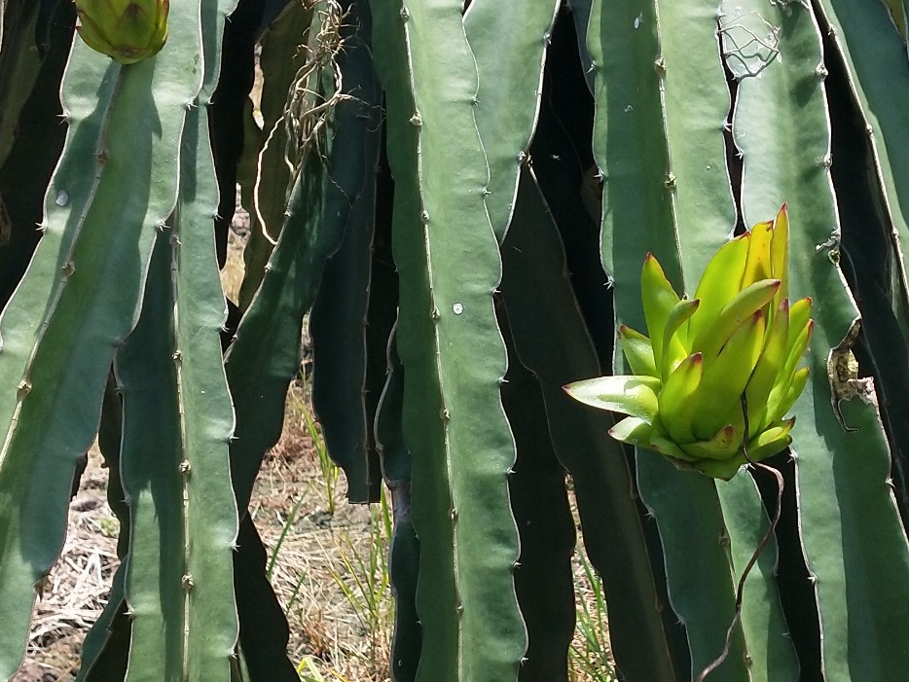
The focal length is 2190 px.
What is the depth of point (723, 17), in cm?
100.6
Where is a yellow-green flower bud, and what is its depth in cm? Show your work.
Pixel: (711, 359)
Edge pixels: (659, 453), (788, 212)
Size in pixels = √((788 - 659)² + (453 - 212)²) = 273 px
Real size ≈ 10.4 cm
Depth = focal length · real size / size in pixels = 2190 · 10.4 / 273 = 83.4 cm
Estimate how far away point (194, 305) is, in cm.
96.3
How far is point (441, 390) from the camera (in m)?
0.95
